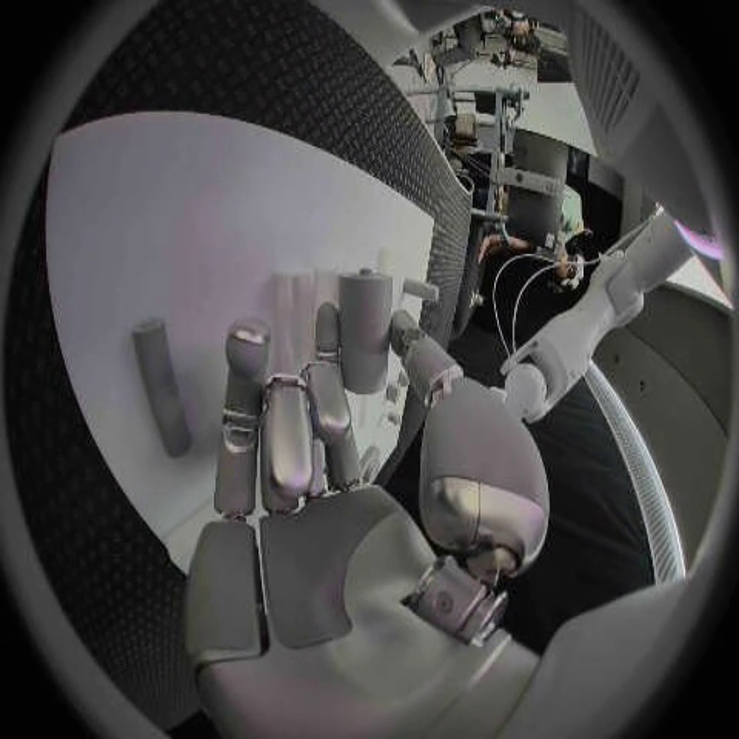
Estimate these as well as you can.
The point at [510, 214] or the point at [316, 233], farther from camera?
The point at [510, 214].

Is the point at [459, 254] farther from the camera than the point at [385, 197], or is it the other way around?
The point at [459, 254].

Let me check the distance from the point at [253, 194] to the point at [416, 253]. (Unit: cm)
22.7 cm.

the depth at the point at [416, 253]? (Unit: cm)
26.1 cm.

Tell me the distance from the camera to the point at [253, 194]. (Unit: cm)
8.2 cm.

What is the distance between the point at [316, 233] and the point at [510, 214], measured point to point? (Unit: cm)
129.9 cm.

Say how far the point at [391, 430] is from the point at [385, 197]. (Unit: cm)
31.3 cm.

Work out how far the point at [391, 430] is from the camera's viewpoint. (Unit: cm)
38.5 cm.

